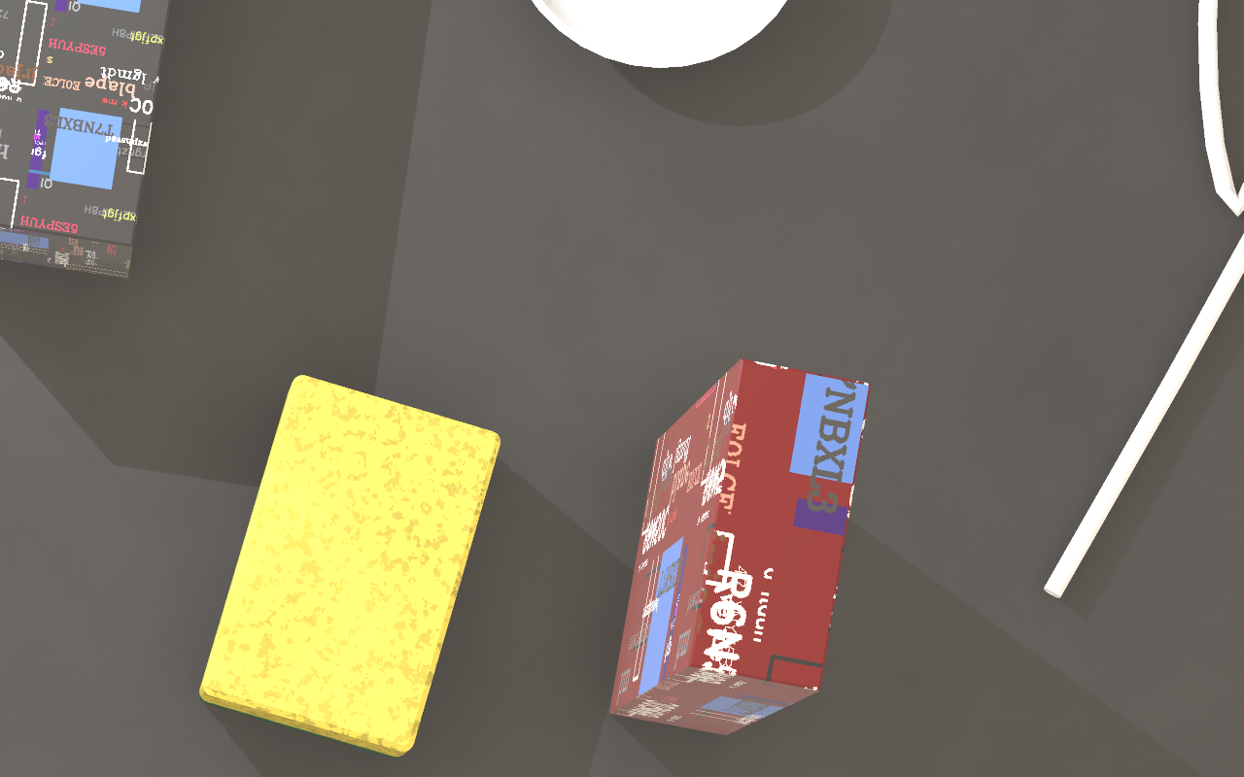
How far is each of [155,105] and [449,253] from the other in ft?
0.370

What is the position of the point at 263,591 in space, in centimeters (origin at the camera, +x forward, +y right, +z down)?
(157.5, -11.8, 6.7)

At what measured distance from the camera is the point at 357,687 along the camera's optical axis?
1.574 metres

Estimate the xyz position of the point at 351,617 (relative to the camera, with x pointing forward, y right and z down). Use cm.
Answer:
(157.7, -9.0, 7.6)

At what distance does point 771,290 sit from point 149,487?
0.739 ft

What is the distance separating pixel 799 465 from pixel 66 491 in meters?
0.291

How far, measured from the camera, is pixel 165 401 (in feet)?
5.302

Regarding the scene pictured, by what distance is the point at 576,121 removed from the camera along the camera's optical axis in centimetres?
164.8

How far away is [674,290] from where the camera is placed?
5.394 feet

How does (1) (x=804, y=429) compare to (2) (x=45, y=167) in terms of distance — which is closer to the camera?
(1) (x=804, y=429)

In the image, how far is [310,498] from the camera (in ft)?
5.188

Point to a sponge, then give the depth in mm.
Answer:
[350, 567], 1580 mm

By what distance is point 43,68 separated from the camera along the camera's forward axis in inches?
61.48

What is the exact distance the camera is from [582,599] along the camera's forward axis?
1.625 meters

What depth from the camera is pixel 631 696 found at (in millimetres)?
1564

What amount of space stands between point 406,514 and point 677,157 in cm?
16.6

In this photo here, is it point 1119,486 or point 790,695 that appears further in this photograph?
point 1119,486
